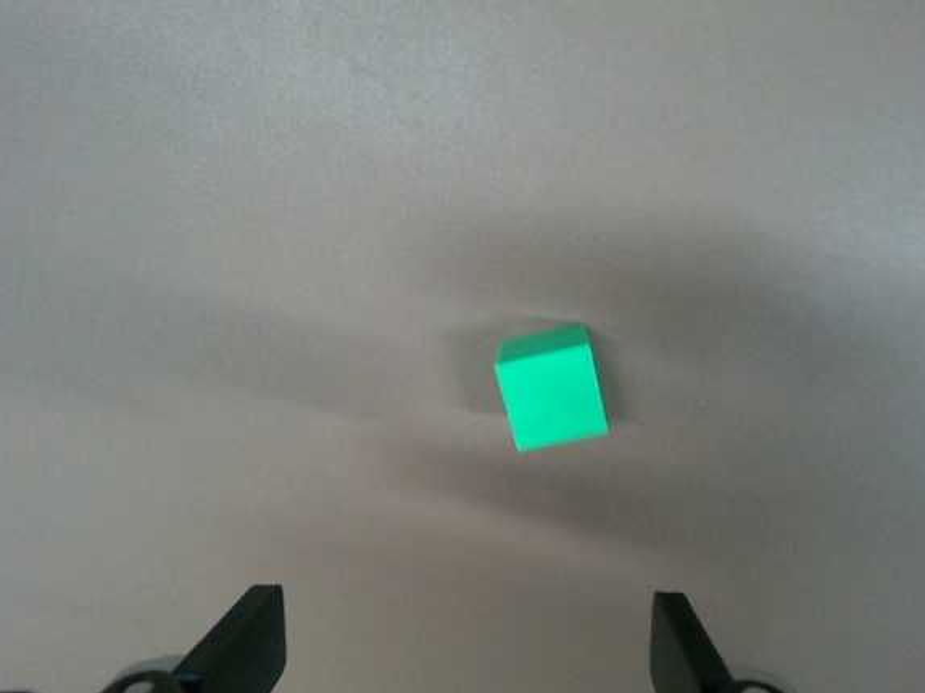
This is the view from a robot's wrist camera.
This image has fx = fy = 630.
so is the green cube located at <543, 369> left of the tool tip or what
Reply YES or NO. NO
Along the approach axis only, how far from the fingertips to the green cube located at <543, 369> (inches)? approx. 2 inches
